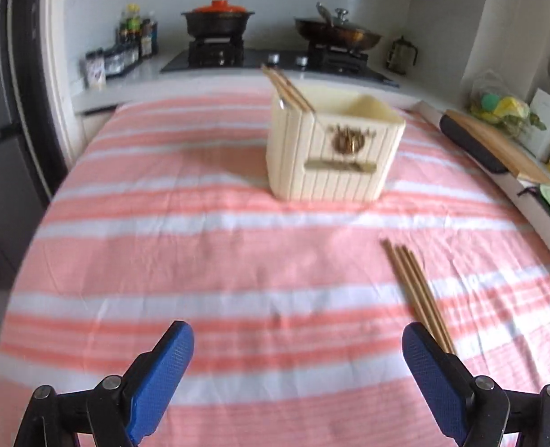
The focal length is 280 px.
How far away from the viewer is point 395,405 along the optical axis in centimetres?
18.2

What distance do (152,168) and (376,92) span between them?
2.120 ft

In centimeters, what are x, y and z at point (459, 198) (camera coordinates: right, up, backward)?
(33.1, 5.2, -42.2)

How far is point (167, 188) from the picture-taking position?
36.2 centimetres

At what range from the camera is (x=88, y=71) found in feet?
1.844

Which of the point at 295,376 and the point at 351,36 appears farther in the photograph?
the point at 351,36

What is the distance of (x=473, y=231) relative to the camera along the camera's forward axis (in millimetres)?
364

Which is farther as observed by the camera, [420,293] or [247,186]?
[247,186]

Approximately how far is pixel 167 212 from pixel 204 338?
0.172 metres

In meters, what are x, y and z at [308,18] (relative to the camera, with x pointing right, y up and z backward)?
(0.100, 0.726, -0.778)

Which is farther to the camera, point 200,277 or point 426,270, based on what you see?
point 426,270

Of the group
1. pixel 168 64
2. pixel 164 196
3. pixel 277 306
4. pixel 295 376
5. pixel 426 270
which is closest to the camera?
pixel 295 376

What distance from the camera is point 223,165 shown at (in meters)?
0.412

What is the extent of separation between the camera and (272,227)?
1.072ft

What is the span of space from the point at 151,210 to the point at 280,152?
0.176 m

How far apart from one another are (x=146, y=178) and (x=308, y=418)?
36.6cm

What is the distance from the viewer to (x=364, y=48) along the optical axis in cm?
81.1

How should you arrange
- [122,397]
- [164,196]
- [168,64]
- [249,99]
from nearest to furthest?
1. [122,397]
2. [164,196]
3. [249,99]
4. [168,64]

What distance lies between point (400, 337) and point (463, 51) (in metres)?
1.071

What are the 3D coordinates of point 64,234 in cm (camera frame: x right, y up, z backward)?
(-27.6, -0.8, -28.7)

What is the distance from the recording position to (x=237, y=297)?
256mm

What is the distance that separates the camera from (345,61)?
33.26 inches

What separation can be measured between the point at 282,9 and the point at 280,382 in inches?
51.33
